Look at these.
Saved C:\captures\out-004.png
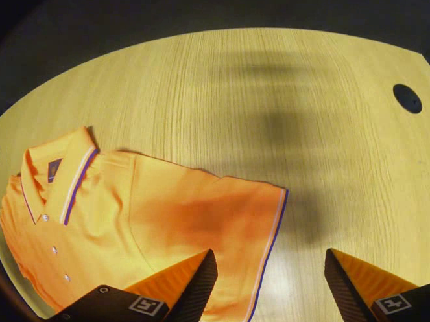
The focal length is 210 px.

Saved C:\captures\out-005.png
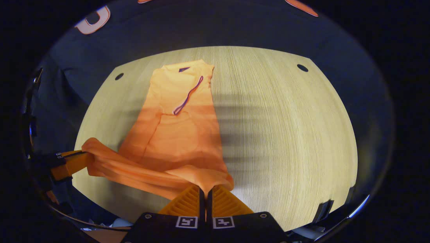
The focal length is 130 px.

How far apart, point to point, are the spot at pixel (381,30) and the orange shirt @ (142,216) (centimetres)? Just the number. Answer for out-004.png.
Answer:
43.2
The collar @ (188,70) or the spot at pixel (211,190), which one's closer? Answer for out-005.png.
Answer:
spot at pixel (211,190)
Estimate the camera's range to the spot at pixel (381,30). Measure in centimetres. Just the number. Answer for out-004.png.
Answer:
18.0
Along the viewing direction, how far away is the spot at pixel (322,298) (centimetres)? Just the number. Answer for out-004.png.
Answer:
13.8
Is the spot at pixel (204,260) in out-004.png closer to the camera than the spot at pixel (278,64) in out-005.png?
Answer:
Yes
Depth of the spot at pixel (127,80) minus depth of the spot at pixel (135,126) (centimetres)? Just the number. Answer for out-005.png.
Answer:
14.1
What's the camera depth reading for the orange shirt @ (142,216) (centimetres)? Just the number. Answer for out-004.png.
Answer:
18.8
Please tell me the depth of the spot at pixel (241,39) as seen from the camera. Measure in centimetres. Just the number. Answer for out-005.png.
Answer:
44.4
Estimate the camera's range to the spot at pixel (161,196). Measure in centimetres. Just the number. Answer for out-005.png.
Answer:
21.4
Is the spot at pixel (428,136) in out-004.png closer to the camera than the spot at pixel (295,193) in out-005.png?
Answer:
Yes
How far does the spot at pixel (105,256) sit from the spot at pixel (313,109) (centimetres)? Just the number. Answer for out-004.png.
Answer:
28.7
